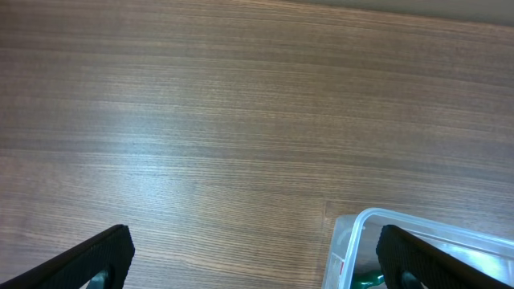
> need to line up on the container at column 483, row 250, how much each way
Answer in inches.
right: 10.7 and down: 7.0
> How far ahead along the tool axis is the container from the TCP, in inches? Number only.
6.1
